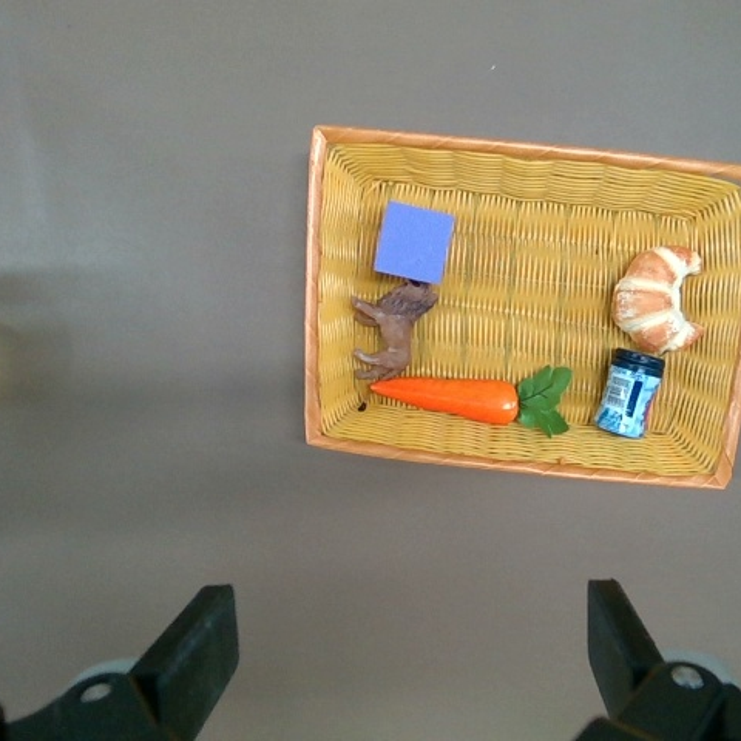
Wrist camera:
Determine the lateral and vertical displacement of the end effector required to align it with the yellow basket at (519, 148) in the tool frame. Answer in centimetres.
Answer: The gripper should go 6.9 centimetres right and 20.7 centimetres up.
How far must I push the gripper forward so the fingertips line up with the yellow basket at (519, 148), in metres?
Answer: I'd say 0.362 metres.
